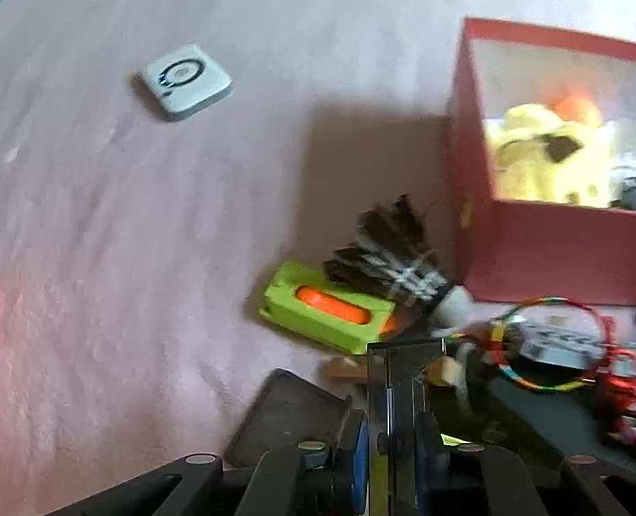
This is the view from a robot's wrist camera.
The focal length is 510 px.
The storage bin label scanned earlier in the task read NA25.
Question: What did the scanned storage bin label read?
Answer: NA25

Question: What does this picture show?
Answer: A black gripper is over a pale pinkish cloth with a black shuttlecock, a lime green item with an orange part, a small white device, and a red box holding a yellow plush toy.

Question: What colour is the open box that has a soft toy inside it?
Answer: The box is red.

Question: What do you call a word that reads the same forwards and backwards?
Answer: A palindrome

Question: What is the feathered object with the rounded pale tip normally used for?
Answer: It is normally hit back and forth with rackets in badminton.

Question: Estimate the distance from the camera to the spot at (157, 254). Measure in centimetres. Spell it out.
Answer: thirty-three centimetres

